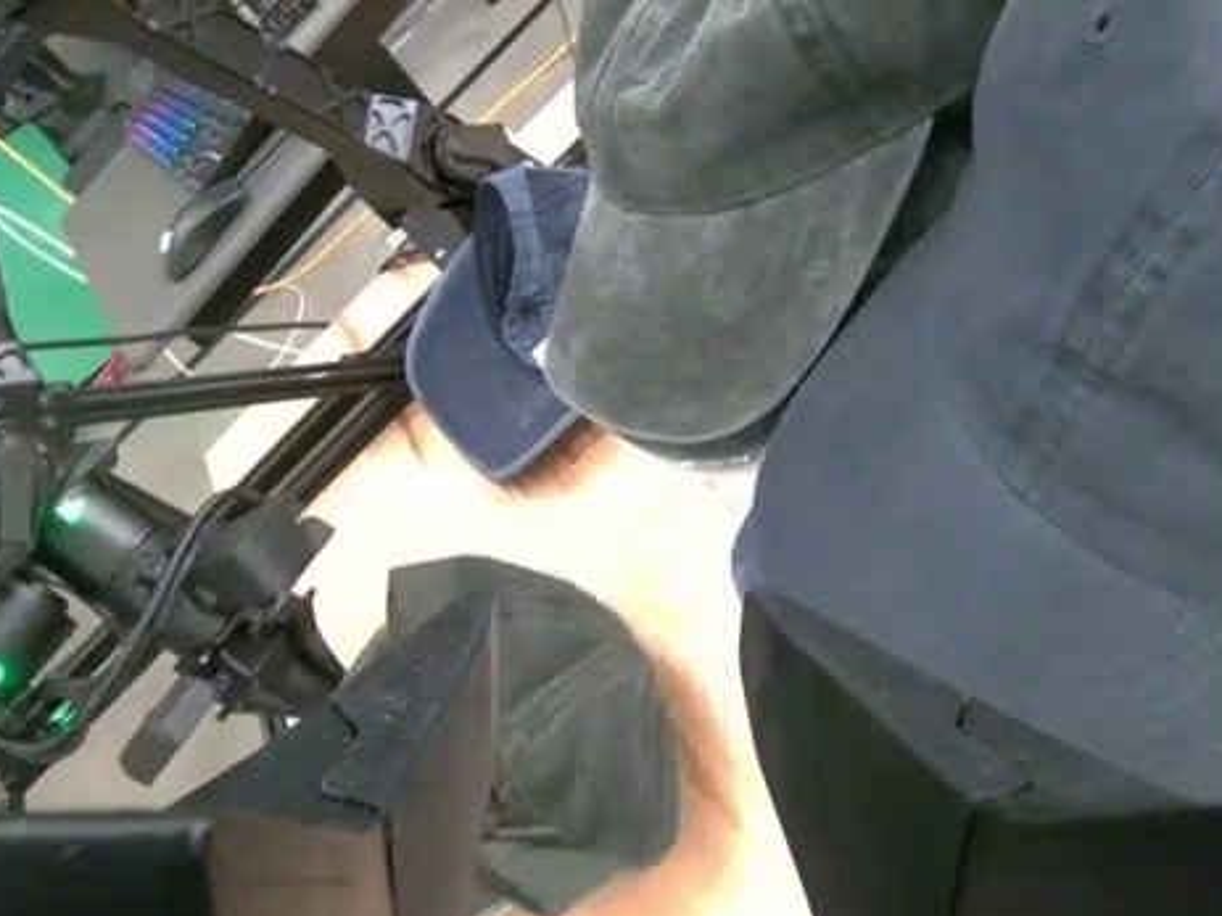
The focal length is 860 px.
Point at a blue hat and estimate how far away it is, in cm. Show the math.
Position in the image: (489, 399)
Edge pixels: (488, 476), (501, 172)
Apparent size = √((501 - 488)² + (476 - 172)²) = 304 px
Actual size ≈ 21.3 cm
Distance from the camera = focal length · actual size / apparent size = 860 · 21.3 / 304 = 60.3 cm
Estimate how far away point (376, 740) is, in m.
0.066
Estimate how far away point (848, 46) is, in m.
0.218
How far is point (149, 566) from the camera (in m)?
0.450
